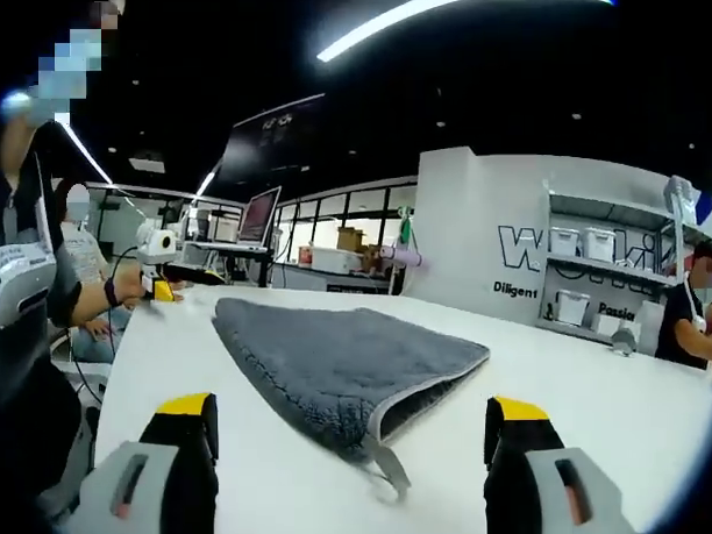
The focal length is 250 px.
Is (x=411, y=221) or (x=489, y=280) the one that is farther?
(x=411, y=221)

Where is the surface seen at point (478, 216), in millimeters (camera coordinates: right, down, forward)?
(1471, -619, 2642)

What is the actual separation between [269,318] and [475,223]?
2.854m

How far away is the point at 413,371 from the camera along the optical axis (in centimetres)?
24.4

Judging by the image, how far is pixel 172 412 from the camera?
64mm

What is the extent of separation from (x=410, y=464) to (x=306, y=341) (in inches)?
7.45

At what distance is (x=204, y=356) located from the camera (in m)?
0.219

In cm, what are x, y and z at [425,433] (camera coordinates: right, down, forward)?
(5.7, 13.3, 15.8)

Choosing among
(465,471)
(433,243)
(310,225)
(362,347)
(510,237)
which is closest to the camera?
(465,471)

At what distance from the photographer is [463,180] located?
8.985ft

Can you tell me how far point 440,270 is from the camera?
9.201 ft

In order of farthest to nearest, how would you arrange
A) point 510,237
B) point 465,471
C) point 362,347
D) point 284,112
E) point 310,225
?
point 310,225
point 510,237
point 284,112
point 362,347
point 465,471

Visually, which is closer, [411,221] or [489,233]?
[489,233]

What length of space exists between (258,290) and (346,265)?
5.876 feet

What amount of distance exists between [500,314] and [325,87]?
3.240 metres

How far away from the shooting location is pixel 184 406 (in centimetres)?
7.0

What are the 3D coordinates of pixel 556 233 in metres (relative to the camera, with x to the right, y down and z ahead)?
(1.839, -0.347, 1.674)

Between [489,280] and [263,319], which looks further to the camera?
[489,280]

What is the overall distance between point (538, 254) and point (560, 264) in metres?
0.308

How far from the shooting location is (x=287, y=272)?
2.793 m

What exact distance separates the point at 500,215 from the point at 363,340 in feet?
9.460

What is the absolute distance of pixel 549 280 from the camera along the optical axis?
2078 mm

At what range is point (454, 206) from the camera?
109.76 inches
